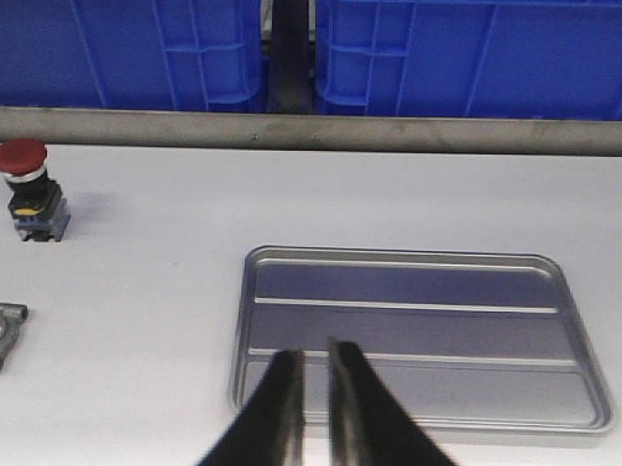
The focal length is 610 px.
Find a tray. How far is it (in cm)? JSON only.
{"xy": [475, 339], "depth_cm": 41.6}
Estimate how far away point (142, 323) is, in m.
0.423
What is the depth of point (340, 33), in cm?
50.3
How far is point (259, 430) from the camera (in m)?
0.083
